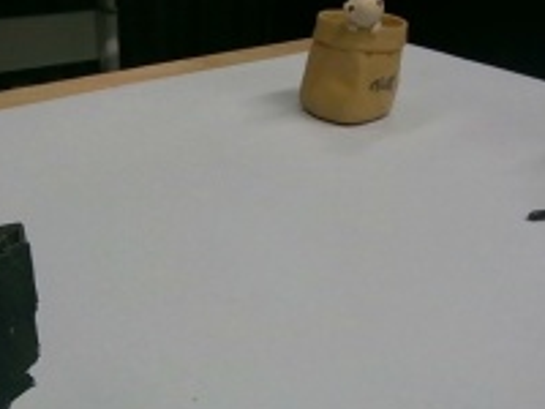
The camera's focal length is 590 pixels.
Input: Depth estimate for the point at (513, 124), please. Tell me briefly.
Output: Approximately 53.2 cm.
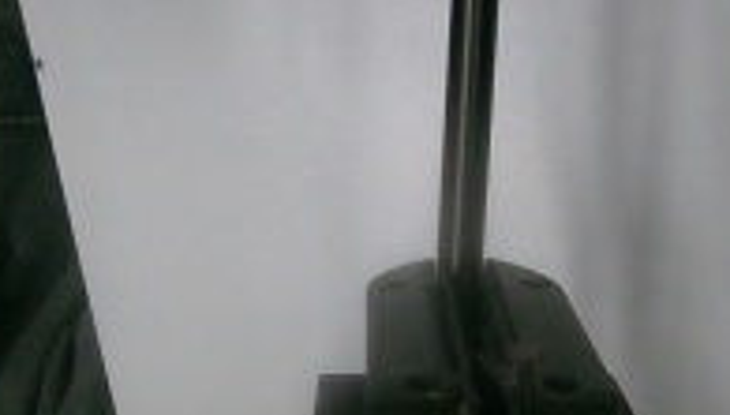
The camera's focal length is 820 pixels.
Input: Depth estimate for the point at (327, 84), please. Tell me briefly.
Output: Approximately 19.4 cm.
